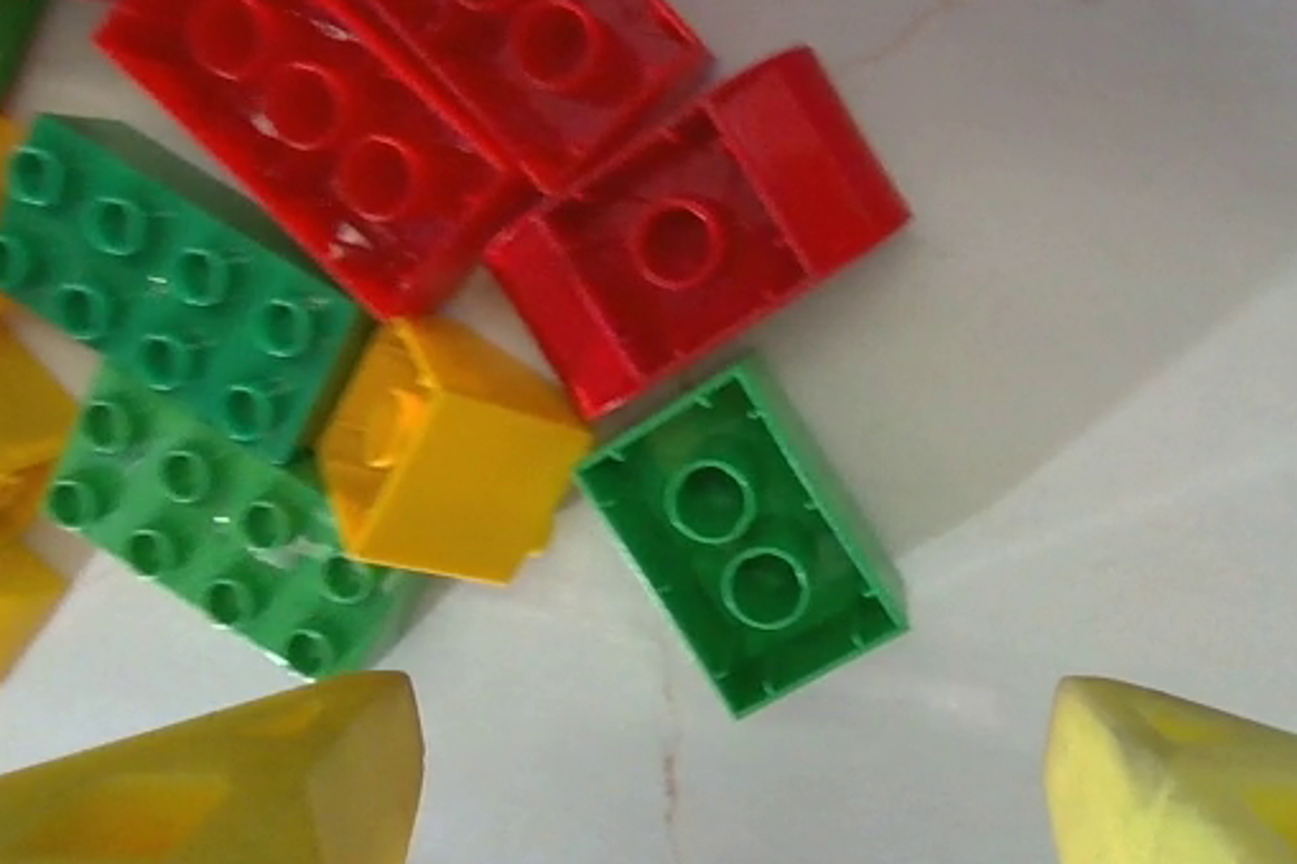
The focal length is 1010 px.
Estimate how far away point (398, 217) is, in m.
0.15
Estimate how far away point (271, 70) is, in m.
0.15
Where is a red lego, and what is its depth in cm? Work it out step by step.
Position in the image: (745, 200)
Edges: (537, 332), (857, 128)
Apparent size = √((857 - 537)² + (332 - 128)²) = 379 px
Actual size ≈ 5.8 cm
Depth = focal length × actual size / apparent size = 1010 × 5.8 / 379 = 15.5 cm
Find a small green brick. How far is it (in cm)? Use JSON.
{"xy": [212, 523], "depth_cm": 16.8}
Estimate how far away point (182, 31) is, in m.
0.15
